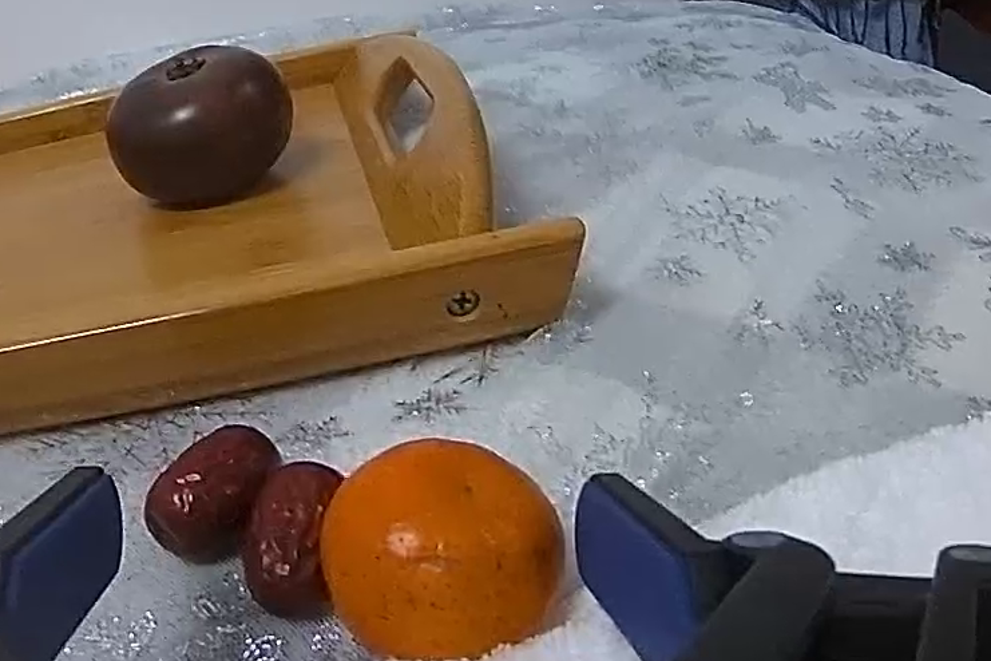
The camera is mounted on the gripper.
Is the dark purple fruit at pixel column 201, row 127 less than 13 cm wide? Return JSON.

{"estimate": true}

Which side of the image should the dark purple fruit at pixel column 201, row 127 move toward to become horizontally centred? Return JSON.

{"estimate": "right"}

